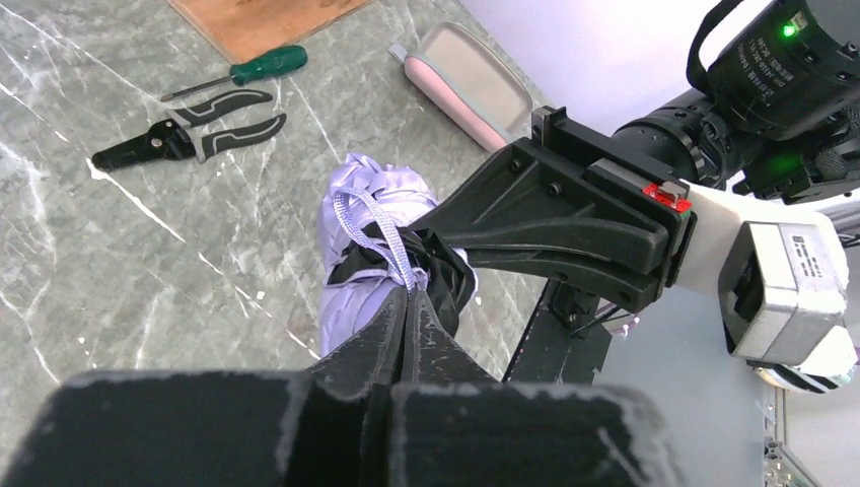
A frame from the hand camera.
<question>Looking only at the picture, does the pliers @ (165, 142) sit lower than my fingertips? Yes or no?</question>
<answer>no</answer>
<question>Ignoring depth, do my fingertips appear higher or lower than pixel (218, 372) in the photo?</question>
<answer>higher</answer>
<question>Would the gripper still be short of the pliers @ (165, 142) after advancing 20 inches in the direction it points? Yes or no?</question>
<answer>no</answer>
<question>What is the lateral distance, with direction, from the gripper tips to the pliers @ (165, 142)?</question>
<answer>left: 9.0 inches</answer>
